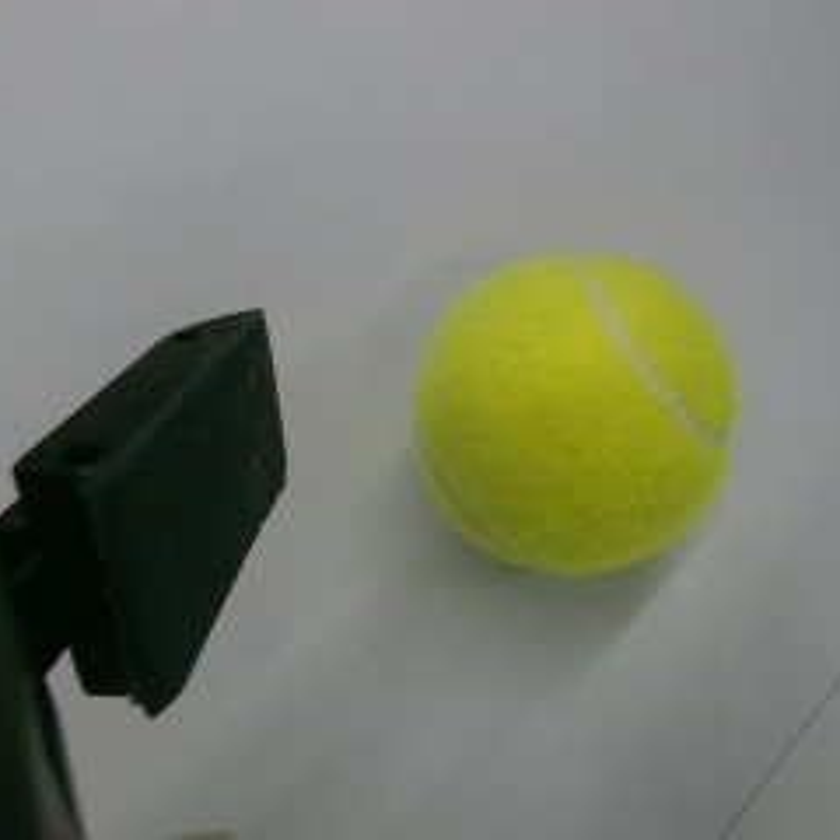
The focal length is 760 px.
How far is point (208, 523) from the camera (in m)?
0.084
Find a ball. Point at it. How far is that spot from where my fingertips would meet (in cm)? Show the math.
Where the fingertips would meet: pixel (565, 387), depth: about 10.8 cm
Ball: pixel (579, 411), depth: about 13.3 cm
Forward = object depth - fingertip depth = 13.3 - 10.8 = 2.5 cm
Right of the fingertips: about 0.4 cm
Down from the fingertips: about 0.3 cm
Straight-line distance = sqrt(forward^2 + right^2 + down^2) = sqrt(2.5^2 + 0.4^2 + 0.3^2) = 2.5 cm
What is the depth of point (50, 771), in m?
0.048
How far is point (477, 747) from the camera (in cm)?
16.1
